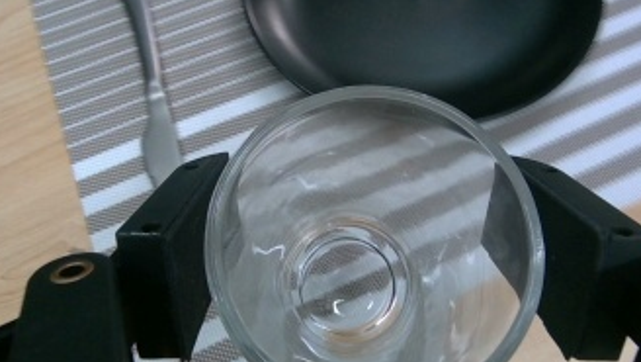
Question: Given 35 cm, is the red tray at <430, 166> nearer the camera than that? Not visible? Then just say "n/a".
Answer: n/a

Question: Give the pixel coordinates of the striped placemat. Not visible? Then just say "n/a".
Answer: <94, 120>

